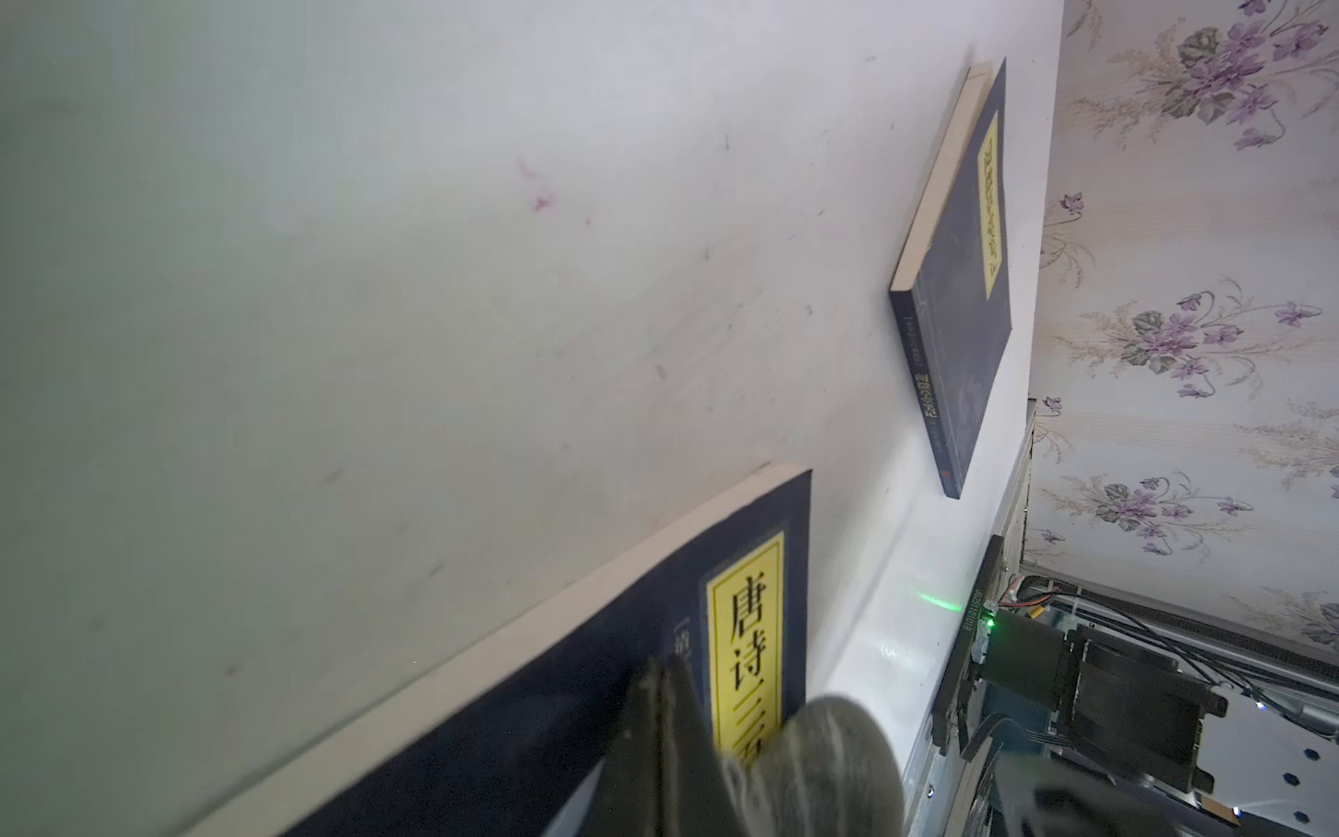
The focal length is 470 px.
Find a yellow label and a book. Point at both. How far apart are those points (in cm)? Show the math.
Yellow label: pixel (746, 600), depth ≈ 11.7 cm
Book: pixel (950, 277), depth ≈ 20.4 cm
Gap in the image plane ≈ 14.4 cm
Depth gap = 20.4 - 11.7 = 8.7 cm
Total distance = sqrt(gap in the image plane^2 + depth gap^2) = sqrt(14.4^2 + 8.7^2) = 16.8 cm
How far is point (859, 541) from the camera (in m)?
0.198
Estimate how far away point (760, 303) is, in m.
0.117
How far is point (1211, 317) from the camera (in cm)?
48.8
